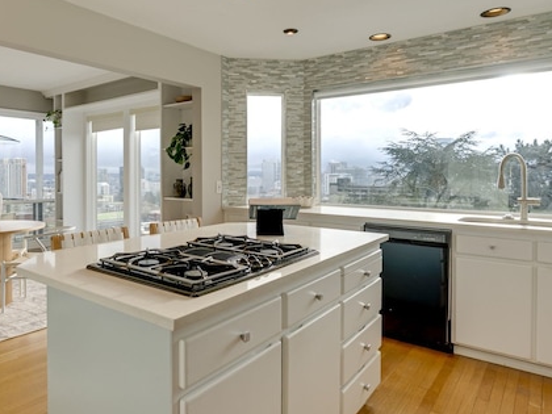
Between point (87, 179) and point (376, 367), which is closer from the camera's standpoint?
point (376, 367)

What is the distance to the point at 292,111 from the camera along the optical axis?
4.38m

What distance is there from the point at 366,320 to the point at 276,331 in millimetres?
872

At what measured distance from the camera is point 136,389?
1.12m

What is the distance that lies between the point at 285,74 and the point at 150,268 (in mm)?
3406

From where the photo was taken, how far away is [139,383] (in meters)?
1.11

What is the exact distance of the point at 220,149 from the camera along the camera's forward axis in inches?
162

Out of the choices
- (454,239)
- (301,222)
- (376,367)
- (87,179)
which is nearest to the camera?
(376,367)

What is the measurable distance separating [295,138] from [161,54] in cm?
155

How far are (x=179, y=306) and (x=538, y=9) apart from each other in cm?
338

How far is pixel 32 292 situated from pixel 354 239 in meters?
3.83

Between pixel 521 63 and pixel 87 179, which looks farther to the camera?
pixel 87 179

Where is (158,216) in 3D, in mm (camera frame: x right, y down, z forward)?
(-1502, 119, 5249)

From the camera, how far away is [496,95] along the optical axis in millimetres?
3596

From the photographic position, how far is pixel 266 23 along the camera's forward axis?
10.9 feet

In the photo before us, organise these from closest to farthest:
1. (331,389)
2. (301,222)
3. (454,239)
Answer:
1. (331,389)
2. (454,239)
3. (301,222)

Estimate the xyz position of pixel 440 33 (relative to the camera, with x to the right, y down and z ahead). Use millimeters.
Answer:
(1337, -1419, 3666)

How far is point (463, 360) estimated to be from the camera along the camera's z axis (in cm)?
303

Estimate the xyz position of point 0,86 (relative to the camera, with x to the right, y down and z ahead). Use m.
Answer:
(-3.86, -1.69, 5.66)

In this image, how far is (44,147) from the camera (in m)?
6.32

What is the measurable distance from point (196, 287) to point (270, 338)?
362 millimetres

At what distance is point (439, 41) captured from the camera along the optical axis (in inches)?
145

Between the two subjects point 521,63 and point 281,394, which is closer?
point 281,394
